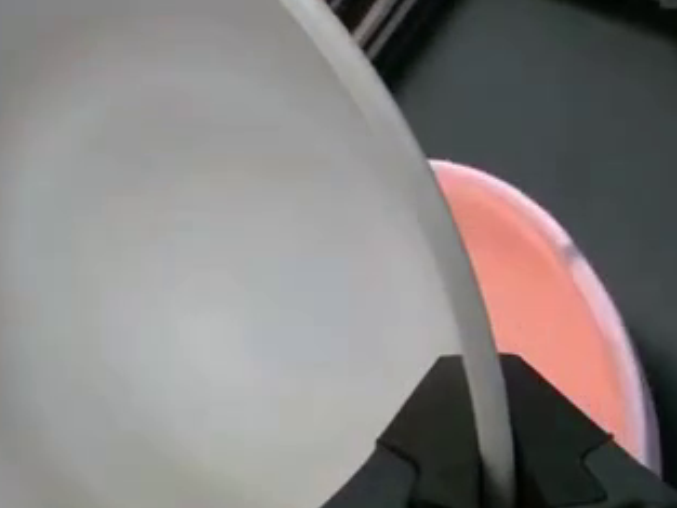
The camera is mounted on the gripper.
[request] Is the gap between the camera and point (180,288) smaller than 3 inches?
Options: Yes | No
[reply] No
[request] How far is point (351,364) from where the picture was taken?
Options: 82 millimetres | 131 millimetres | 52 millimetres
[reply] 131 millimetres
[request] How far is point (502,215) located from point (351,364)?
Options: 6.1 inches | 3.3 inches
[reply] 3.3 inches
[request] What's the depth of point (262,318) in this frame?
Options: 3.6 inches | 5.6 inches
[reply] 5.6 inches
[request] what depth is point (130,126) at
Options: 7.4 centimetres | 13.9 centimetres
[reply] 13.9 centimetres
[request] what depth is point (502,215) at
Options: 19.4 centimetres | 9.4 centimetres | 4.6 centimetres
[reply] 19.4 centimetres
